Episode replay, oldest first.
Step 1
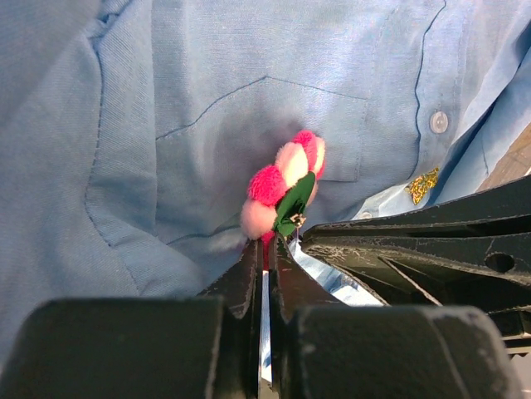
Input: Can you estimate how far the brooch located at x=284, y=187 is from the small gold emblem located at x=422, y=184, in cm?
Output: 16.8
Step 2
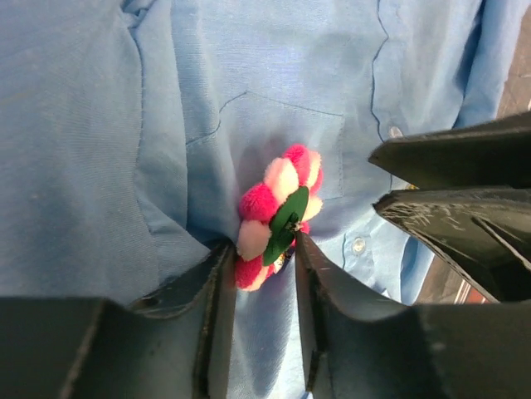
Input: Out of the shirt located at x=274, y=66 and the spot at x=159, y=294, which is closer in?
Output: spot at x=159, y=294
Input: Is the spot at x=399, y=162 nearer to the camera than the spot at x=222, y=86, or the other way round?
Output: spot at x=222, y=86
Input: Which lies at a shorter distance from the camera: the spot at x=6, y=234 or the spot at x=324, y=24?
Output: spot at x=6, y=234
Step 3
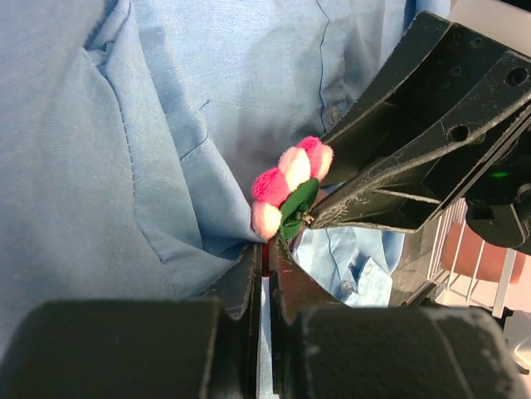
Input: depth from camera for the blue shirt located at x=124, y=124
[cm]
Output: 10.3
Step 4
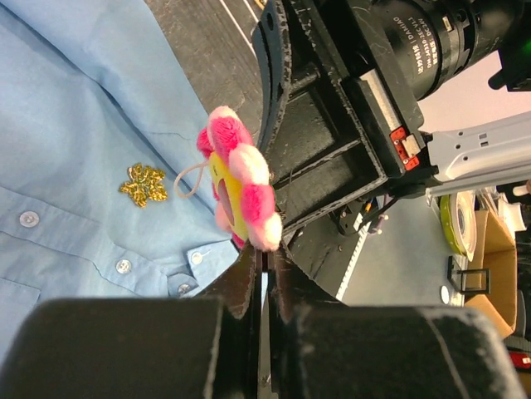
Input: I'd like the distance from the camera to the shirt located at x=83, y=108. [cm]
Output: 27.2
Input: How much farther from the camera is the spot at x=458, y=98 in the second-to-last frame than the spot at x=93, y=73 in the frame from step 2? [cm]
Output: 6.8
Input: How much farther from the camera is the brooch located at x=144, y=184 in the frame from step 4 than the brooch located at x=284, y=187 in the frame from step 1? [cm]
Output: 16.3
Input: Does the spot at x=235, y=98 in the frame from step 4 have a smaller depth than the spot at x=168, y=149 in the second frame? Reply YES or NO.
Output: NO
